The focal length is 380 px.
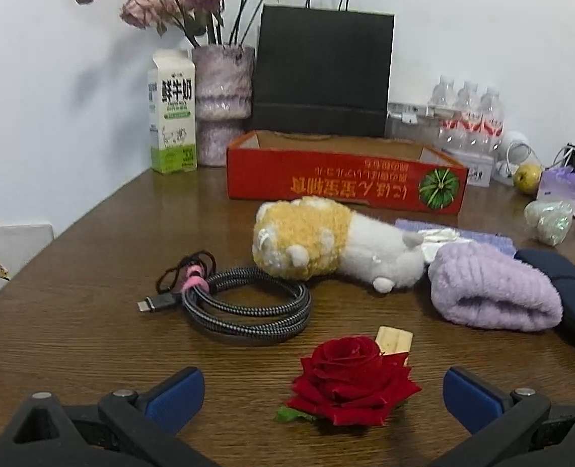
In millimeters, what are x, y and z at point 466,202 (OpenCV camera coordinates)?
(291, -57, 566)

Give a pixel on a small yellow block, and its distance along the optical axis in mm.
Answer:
(394, 342), 206 mm

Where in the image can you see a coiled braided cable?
[245,307]

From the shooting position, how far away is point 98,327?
23.0 cm

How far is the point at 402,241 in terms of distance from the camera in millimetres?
271

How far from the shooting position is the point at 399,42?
2.385 feet

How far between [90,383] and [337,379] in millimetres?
139

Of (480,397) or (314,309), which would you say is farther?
(314,309)

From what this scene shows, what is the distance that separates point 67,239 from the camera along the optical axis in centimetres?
37.5

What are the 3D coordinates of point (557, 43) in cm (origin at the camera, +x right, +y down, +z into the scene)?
(66.9, -52.4, 69.2)

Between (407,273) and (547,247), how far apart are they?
0.904ft

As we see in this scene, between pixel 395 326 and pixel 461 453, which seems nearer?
pixel 461 453

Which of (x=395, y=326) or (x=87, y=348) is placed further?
(x=395, y=326)

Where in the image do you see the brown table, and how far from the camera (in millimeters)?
(74,325), 231 millimeters

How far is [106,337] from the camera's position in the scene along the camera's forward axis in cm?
22.2

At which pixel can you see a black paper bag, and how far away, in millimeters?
(324, 73), 657 millimeters

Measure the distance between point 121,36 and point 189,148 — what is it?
359 millimetres

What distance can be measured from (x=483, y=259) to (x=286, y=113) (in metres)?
0.527

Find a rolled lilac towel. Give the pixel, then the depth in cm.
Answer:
(492, 290), 22.0 cm

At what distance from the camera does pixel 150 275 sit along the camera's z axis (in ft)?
0.993

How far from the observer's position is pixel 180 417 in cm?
11.2

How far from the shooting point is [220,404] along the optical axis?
0.572 ft

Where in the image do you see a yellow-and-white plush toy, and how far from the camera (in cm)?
(326, 244), 25.9 cm
